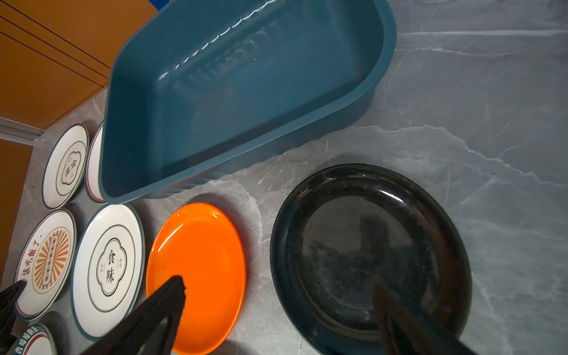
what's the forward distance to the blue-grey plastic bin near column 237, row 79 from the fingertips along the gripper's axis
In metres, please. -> Roughly 0.248 metres ahead of the tips.
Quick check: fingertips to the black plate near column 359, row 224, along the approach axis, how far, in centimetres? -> Around 7.7 centimetres forward.
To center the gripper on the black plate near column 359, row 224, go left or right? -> I'm going with right.
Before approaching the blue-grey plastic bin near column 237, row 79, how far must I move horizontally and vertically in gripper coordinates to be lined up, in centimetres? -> Go 5.3 centimetres to the left and 7.0 centimetres up.
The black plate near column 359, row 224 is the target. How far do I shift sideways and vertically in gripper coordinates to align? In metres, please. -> In the gripper's own frame, pointing the fingers straight at the black plate near column 359, row 224 calls for a shift of 0.075 metres to the right and 0.032 metres down.
